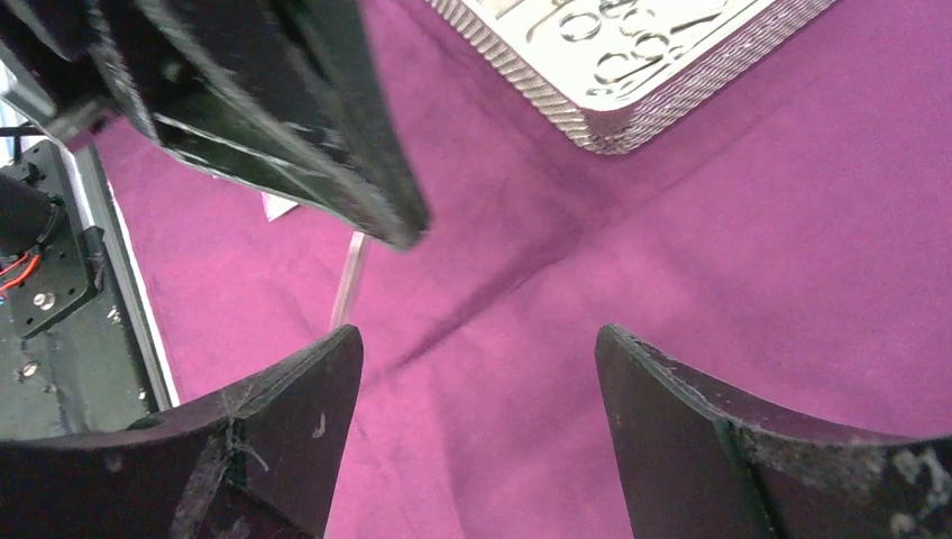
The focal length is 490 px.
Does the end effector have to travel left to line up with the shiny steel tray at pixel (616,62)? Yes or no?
no
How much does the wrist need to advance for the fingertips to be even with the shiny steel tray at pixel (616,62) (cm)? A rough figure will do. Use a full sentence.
The fingertips would draw level with the shiny steel tray at pixel (616,62) after a forward move of 25 centimetres.
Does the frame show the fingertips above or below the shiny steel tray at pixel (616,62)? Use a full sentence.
The fingertips appear below the shiny steel tray at pixel (616,62) in the frame.
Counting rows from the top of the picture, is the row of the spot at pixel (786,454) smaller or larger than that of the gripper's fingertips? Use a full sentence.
The row number is larger for the spot at pixel (786,454).
